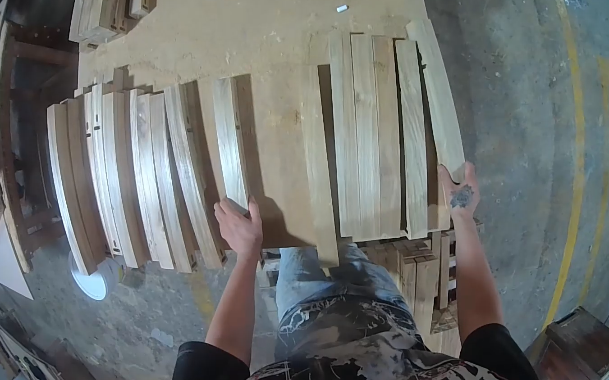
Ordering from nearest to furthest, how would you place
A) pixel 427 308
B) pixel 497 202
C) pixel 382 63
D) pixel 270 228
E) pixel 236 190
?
pixel 382 63 → pixel 236 190 → pixel 270 228 → pixel 427 308 → pixel 497 202

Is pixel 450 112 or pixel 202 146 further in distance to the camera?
pixel 202 146

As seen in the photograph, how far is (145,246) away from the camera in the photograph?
0.646m

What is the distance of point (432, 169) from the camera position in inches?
22.92

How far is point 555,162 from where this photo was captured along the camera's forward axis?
1167 mm

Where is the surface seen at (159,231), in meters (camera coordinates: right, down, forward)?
(-0.372, 0.113, 0.639)

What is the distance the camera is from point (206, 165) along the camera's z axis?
24.99 inches

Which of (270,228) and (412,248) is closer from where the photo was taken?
(270,228)

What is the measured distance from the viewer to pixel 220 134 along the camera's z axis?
0.578m

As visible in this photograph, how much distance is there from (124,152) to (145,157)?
6.6cm

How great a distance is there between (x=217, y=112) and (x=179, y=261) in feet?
1.270

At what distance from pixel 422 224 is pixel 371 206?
128 millimetres

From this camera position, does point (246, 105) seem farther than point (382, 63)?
Yes

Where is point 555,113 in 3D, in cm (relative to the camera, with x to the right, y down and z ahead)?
(148.8, -43.0, 110.0)

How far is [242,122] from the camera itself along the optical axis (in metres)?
0.614

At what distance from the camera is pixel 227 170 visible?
595 millimetres

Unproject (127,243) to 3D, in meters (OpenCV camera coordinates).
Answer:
(-0.459, 0.145, 0.603)

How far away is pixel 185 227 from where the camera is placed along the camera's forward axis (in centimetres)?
65.6

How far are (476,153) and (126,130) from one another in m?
1.460

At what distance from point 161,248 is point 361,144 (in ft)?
1.846

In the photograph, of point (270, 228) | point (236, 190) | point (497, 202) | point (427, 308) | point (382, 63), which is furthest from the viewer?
point (497, 202)

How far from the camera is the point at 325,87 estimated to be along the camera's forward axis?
555 mm

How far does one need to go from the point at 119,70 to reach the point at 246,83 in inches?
15.33
